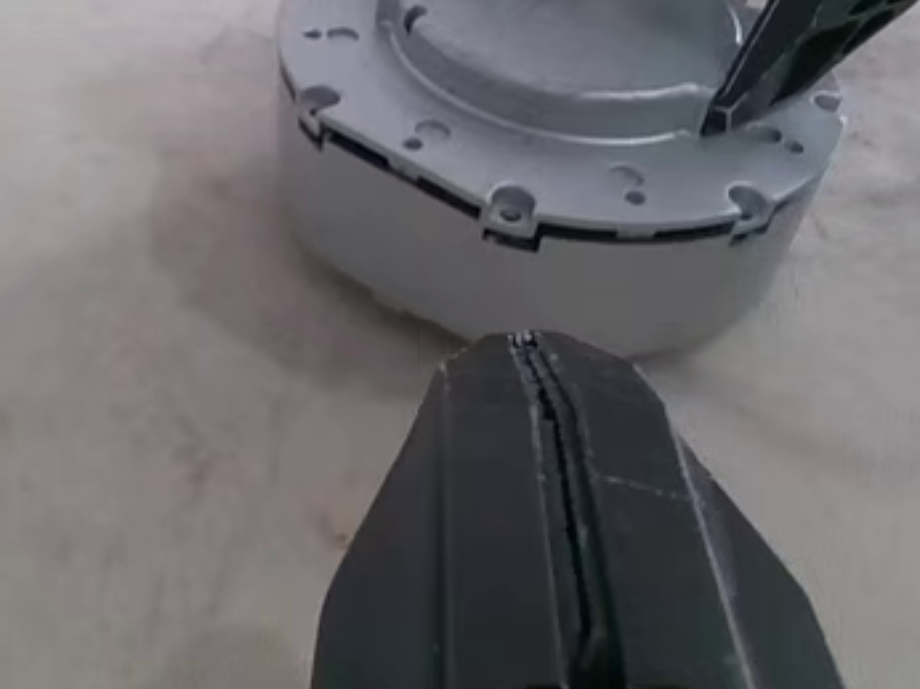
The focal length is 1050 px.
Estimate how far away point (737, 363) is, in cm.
17.0
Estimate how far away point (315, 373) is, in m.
0.161
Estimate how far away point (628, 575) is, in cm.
6.1
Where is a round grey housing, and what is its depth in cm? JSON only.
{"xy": [493, 155], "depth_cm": 15.3}
